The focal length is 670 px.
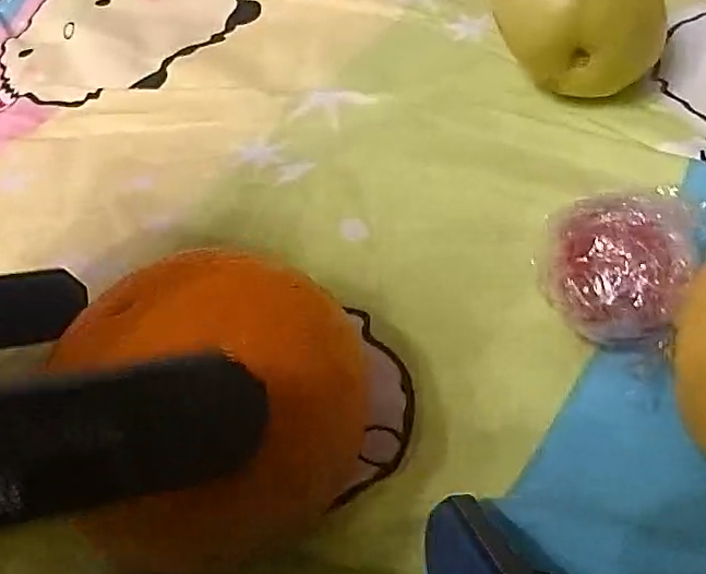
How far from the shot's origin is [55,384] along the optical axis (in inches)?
2.90

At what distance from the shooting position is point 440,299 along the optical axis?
0.159 m

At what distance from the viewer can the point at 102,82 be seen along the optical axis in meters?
0.272

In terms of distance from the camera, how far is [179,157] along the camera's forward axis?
0.221 m

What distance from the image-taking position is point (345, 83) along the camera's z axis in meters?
0.228

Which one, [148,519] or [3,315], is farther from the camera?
[3,315]

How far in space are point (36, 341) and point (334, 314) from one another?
0.083 m

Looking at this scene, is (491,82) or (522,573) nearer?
(522,573)

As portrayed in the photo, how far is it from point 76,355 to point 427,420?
72mm

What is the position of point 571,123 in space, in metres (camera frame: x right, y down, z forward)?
(0.068, -0.049, 0.193)

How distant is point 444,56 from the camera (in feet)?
0.746

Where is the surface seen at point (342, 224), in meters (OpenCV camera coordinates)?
(-0.003, -0.017, 0.180)

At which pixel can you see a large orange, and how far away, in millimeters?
(290, 383), 108 millimeters

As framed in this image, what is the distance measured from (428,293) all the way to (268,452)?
0.069 meters

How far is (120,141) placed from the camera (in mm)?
238

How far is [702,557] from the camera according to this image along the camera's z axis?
10.5 cm

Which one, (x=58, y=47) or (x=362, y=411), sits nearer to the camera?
(x=362, y=411)

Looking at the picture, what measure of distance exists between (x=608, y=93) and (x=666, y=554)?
0.134m

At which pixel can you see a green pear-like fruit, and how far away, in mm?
(579, 11), 172 mm
